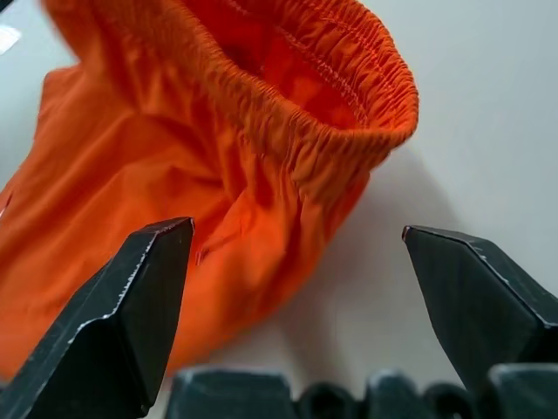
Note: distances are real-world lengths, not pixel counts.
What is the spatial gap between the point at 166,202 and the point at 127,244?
115 millimetres

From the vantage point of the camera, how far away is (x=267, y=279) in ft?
0.426

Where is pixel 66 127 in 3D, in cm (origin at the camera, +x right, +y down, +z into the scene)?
(-13.6, -5.0, 22.2)

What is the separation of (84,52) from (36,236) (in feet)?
0.363

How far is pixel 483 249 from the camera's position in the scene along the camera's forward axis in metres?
0.073

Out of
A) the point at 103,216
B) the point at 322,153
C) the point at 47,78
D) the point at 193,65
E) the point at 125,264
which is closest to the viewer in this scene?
the point at 125,264

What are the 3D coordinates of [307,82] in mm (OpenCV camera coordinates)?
(12, -47, 132)

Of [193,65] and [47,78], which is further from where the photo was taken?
[47,78]

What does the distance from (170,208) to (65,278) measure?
0.224 ft

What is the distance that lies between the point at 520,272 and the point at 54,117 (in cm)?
26.6

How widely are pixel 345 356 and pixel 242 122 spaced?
0.105 meters

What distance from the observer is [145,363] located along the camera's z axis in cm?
6.4

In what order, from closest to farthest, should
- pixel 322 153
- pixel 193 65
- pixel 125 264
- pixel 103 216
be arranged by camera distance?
pixel 125 264
pixel 322 153
pixel 193 65
pixel 103 216

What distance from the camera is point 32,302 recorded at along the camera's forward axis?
0.181m

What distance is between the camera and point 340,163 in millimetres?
95

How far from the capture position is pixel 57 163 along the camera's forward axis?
0.216m

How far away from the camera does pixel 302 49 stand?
129mm

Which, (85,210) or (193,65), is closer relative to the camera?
(193,65)

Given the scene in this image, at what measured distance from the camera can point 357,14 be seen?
0.363ft

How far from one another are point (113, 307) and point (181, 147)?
14.7 centimetres

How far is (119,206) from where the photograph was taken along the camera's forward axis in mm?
193

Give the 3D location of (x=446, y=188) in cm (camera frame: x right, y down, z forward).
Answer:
(8.6, -0.8, 17.3)
